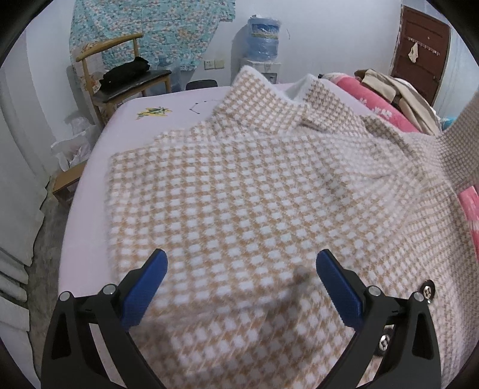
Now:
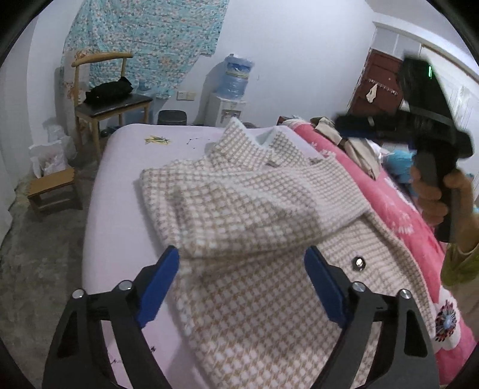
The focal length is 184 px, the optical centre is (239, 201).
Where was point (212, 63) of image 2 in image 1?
[235, 27]
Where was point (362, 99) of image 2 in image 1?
[404, 58]
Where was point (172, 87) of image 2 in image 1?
[197, 58]
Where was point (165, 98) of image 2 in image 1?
[191, 70]
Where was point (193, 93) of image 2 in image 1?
[222, 60]
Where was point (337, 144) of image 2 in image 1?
[391, 102]
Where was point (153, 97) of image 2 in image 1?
[176, 71]
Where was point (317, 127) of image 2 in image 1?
[364, 81]
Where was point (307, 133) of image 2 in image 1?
[354, 87]
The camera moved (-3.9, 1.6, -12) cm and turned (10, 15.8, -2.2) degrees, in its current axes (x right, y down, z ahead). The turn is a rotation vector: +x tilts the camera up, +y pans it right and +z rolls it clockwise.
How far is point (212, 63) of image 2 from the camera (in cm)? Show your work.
Same point in image 1: (235, 27)
Lens distortion: too large to triangulate
Depth by eye ≈ 124.7 cm
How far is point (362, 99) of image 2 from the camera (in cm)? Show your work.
Same point in image 1: (404, 58)
Lens distortion: too large to triangulate
Depth by eye ≈ 199.2 cm
